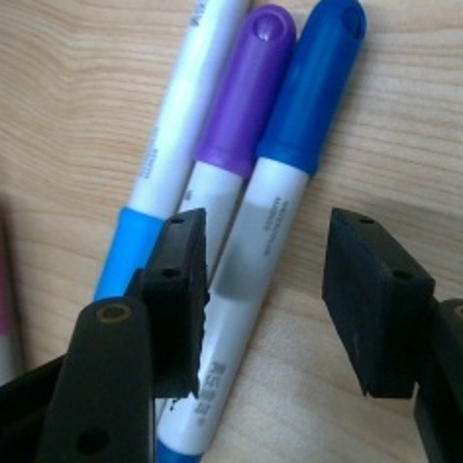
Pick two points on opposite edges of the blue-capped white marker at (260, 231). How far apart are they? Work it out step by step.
Physical size ~ 1.3 cm
Endpoints: (235, 222), (283, 239)
Size in pixels = sqrt((283 - 235)**2 + (239 - 222)**2) = 51 px
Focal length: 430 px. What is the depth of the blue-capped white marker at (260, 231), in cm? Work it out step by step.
Distance from the camera = focal length * physical size / size in pixels = 430 * 1.3 / 51 = 11.0 cm
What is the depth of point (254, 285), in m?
0.111
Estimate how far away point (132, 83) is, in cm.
14.4
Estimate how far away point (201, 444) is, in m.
0.115
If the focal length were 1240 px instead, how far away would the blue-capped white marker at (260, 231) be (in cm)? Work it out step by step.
Distance from the camera = focal length * physical size / size in pixels = 1240 * 1.3 / 51 = 31.6 cm
